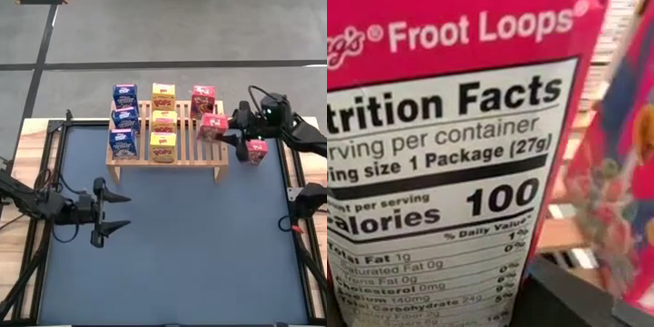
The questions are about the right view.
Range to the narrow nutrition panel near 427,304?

0.086 metres

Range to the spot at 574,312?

0.075 metres

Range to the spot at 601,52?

0.258 metres

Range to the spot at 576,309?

0.075 metres

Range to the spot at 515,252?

0.081 metres

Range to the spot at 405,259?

0.075 metres

